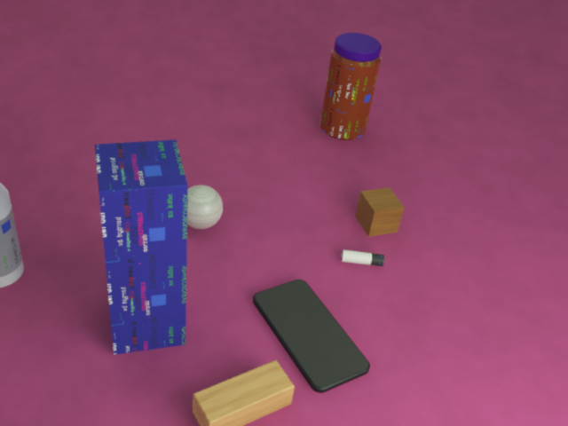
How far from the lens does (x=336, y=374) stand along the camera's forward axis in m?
0.657

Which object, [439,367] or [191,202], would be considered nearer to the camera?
[439,367]

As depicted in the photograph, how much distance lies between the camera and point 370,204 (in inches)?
32.38

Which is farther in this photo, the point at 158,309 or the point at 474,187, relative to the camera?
the point at 474,187

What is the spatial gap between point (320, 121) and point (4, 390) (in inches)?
23.48

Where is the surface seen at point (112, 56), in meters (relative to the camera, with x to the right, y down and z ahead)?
(-0.296, -0.270, 1.139)

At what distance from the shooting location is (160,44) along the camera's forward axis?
1.192 m

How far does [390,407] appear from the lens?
64.3cm

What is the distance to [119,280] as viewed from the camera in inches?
23.42

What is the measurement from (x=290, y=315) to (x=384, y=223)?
196mm

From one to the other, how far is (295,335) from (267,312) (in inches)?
1.60

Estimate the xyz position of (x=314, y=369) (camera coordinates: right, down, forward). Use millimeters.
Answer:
(31, 156, 659)

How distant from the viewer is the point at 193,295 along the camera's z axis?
2.397 feet

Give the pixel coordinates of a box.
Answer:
(144, 242)

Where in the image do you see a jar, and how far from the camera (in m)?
(350, 85), 0.944 m

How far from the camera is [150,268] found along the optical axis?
595 mm

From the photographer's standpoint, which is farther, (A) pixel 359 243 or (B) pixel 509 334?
(A) pixel 359 243

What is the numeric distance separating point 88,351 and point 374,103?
0.651 metres

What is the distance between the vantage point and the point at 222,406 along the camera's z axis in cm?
59.1
